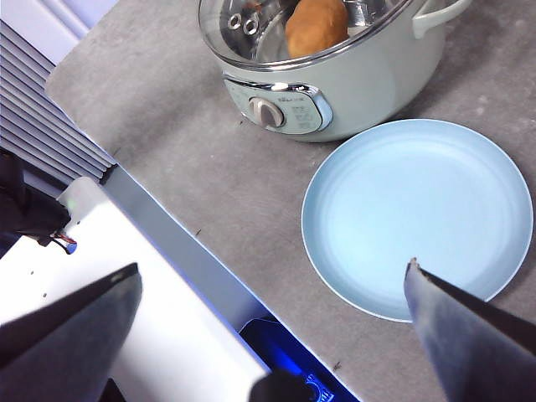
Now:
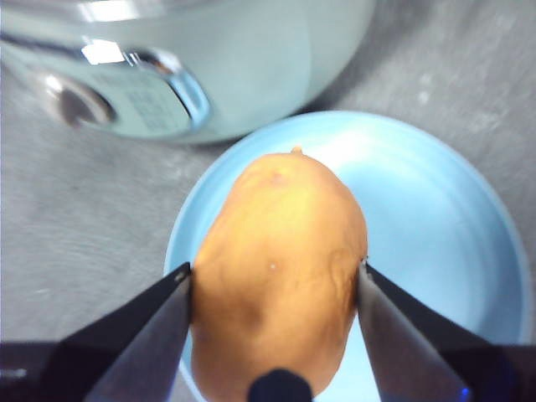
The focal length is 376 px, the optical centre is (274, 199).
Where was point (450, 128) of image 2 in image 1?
[499, 128]
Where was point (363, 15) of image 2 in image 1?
[427, 61]
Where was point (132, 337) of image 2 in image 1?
on the gripper
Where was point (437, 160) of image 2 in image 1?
[482, 146]
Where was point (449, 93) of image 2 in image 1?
[500, 106]
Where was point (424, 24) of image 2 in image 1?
[484, 64]
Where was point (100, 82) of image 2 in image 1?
[280, 101]
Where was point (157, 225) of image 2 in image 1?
[299, 191]
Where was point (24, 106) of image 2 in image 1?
[230, 130]
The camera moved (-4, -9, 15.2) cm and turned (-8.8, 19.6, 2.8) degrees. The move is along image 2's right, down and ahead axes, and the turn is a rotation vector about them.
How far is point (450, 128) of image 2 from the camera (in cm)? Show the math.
Same point in image 1: (499, 128)
Lens distortion: small
Corrected for the turn = (499, 128) rotated by (8.8, -19.6, -2.8) degrees = (350, 72)
Disparity in x = 350 − 450 = -100 px
Pixels from centre = 350 − 274 = 76 px
Depth = (focal length × move right − pixels from centre × move ahead) / disparity = (376 × (-4) − 76 × 15.2) / (-100) = (-1504 − 1155.2) / (-100) = -2659.2 / (-100) = 26.6 cm
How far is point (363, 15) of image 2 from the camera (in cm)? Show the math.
Same point in image 1: (427, 61)
Lens distortion: small
Corrected for the turn = (427, 61) rotated by (8.8, -19.6, -2.8) degrees = (288, 0)
Disparity in x = 288 − 363 = -75 px
Pixels from centre = 288 − 274 = 14 px
Depth = (focal length × move right − pixels from centre × move ahead) / disparity = (376 × (-4) − 14 × 15.2) / (-75) = (-1504 − 212.8) / (-75) = -1716.8 / (-75) = 22.9 cm
